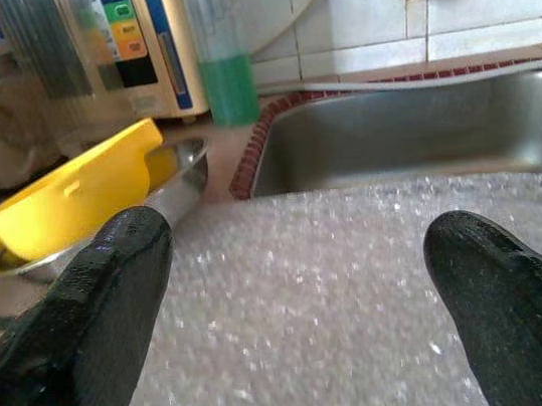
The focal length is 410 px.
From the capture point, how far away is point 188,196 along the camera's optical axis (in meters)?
0.253

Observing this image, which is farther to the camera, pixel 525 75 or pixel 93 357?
pixel 525 75

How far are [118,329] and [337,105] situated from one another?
1.694 feet

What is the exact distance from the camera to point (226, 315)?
201mm

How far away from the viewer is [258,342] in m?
0.183

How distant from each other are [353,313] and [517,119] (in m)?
0.473

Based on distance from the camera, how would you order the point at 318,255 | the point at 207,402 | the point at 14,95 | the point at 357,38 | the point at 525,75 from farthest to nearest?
the point at 357,38 → the point at 525,75 → the point at 14,95 → the point at 318,255 → the point at 207,402

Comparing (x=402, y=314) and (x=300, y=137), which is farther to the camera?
(x=300, y=137)

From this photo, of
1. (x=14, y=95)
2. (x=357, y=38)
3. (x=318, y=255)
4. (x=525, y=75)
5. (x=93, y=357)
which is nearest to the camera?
(x=93, y=357)

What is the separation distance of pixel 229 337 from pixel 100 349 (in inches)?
5.13

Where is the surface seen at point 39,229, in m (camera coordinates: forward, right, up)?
(0.225, -0.128, -0.015)

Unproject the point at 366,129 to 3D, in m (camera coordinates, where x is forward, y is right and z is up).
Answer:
(0.561, 0.133, 0.103)

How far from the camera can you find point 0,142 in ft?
1.304

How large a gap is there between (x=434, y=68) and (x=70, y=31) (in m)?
0.454

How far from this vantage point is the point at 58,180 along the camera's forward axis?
0.727 feet

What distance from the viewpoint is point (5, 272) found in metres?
0.218

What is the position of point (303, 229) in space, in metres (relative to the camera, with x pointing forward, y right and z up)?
(0.245, 0.020, -0.016)

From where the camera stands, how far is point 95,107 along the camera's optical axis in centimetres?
47.8

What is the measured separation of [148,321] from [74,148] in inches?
16.73

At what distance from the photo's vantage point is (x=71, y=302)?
6.5cm

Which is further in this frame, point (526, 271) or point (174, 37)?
point (174, 37)

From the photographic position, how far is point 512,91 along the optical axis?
51.1cm

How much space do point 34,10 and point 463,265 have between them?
0.458 meters
